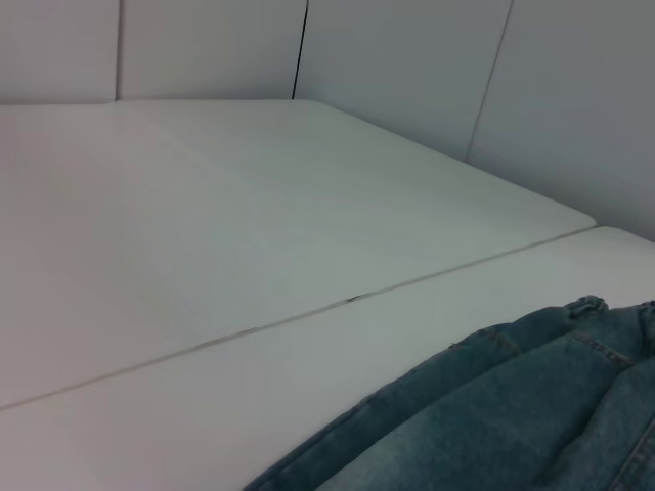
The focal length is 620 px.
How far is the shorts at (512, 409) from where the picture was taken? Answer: 38.8cm
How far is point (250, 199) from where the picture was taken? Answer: 67.5cm
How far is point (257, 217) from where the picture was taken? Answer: 63.8cm
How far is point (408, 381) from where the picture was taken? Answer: 41.9cm
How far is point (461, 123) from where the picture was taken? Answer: 101.1cm
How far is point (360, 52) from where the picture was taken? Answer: 112.6cm
